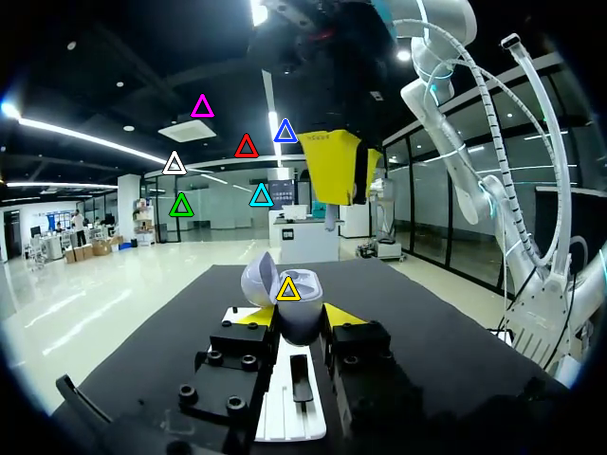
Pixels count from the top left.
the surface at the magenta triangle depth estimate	2.39 m
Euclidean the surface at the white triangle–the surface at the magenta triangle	2.76 m
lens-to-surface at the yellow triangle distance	0.11 m
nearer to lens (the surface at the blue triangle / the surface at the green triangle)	the surface at the blue triangle
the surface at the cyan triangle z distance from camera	4.89 m
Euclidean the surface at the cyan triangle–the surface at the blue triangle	1.77 m
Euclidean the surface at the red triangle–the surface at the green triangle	2.41 m
